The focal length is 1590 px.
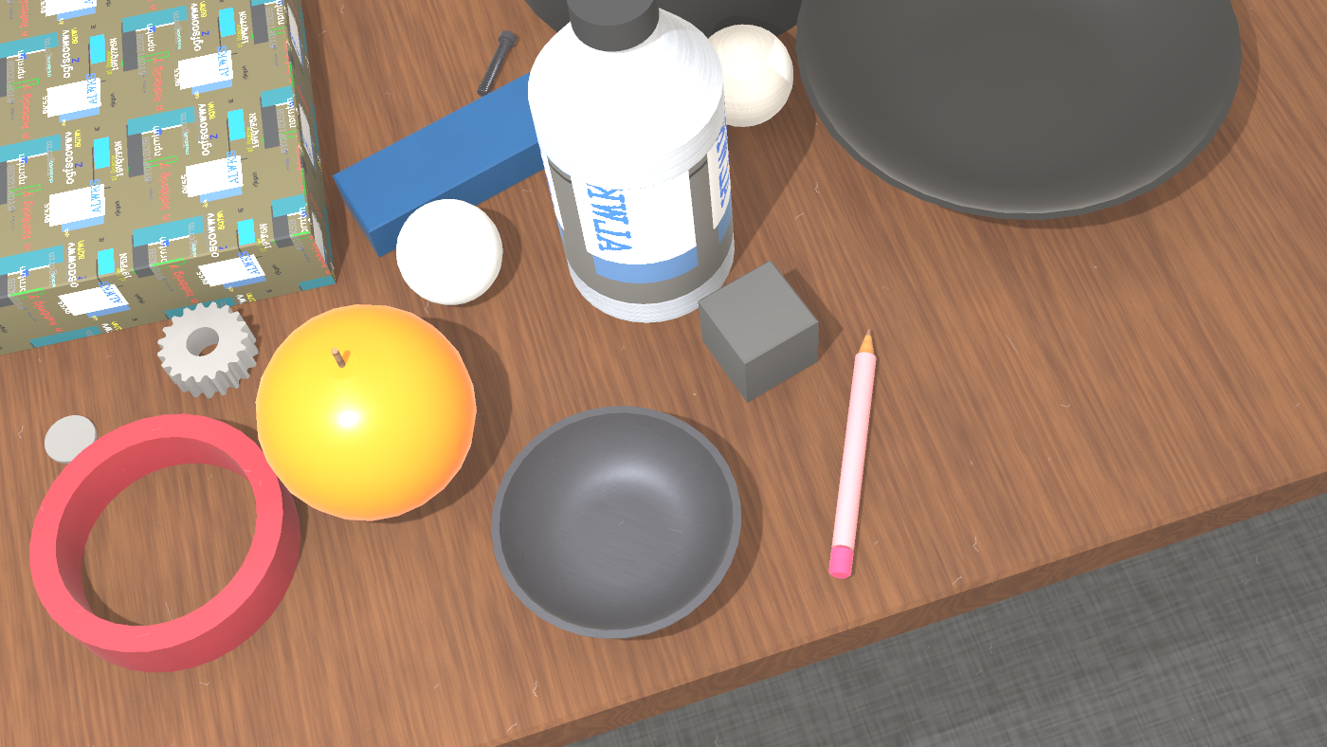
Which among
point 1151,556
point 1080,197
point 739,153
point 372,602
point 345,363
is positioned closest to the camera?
point 345,363

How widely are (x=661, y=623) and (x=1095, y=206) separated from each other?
0.234m

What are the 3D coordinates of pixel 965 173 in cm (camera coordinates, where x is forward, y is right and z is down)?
(66.4, 12.6, -8.4)

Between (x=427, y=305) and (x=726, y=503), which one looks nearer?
(x=726, y=503)

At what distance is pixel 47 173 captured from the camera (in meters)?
0.655

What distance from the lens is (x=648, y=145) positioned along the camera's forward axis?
1.797 ft

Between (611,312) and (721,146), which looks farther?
(611,312)

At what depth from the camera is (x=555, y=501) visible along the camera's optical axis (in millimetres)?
606

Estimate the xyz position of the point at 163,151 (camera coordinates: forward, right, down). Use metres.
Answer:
(0.656, -0.206, -0.092)

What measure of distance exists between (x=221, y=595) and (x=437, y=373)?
4.47 inches

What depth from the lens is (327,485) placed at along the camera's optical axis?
0.564 meters

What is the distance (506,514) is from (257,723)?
0.118 m

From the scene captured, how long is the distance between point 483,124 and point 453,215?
0.210ft

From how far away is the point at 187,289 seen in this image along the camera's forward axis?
64.9 cm

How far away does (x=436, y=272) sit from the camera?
62.6 centimetres

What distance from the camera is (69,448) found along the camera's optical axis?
0.637 metres

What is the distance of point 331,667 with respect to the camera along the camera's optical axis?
23.14 inches

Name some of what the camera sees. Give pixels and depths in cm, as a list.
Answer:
- ball [753,73]: 65.5 cm
